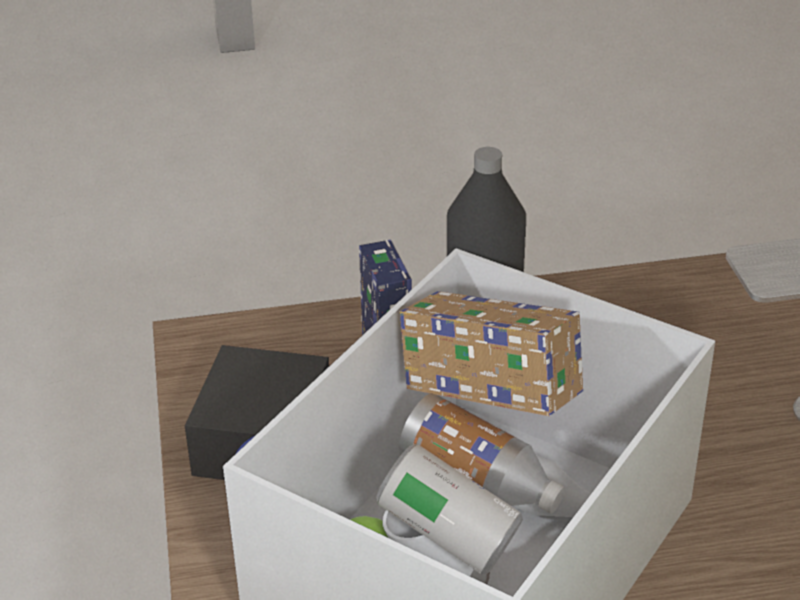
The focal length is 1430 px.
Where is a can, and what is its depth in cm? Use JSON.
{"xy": [449, 508], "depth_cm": 127.4}
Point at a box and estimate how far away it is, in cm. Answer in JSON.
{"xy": [493, 352], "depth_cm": 138.2}
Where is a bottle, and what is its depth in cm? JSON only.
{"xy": [481, 453], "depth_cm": 138.7}
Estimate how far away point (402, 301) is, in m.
1.472
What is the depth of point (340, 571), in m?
1.264
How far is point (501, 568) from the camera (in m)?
1.467
